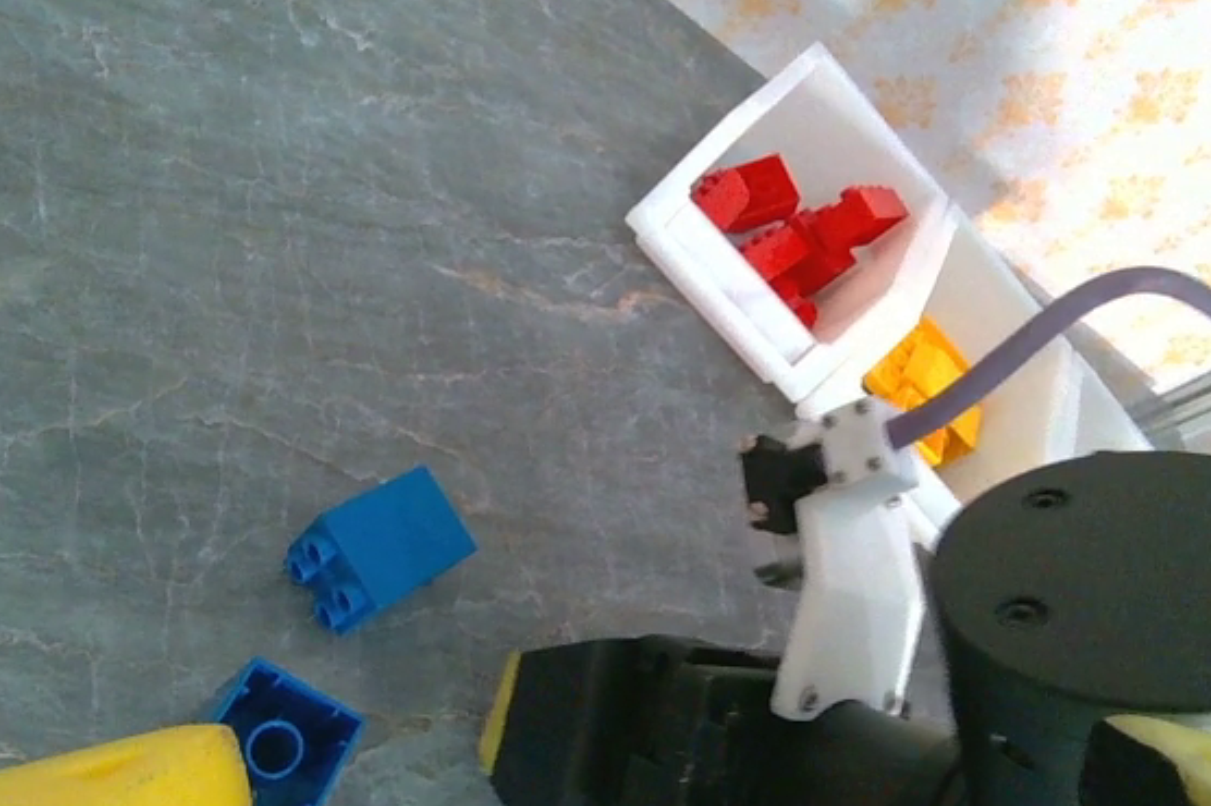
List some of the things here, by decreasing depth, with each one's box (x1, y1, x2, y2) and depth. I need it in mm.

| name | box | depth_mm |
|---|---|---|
| white plastic bin | [627, 46, 956, 418] | 491 |
| red toy brick | [730, 155, 799, 233] | 481 |
| white plastic bin | [926, 224, 1085, 503] | 474 |
| yellow toy brick | [863, 318, 982, 466] | 464 |
| red toy brick | [810, 187, 908, 253] | 456 |
| red toy brick | [769, 274, 817, 329] | 454 |
| red toy brick | [738, 224, 810, 281] | 448 |
| red toy brick | [693, 170, 751, 231] | 438 |
| blue toy brick | [285, 466, 477, 634] | 244 |

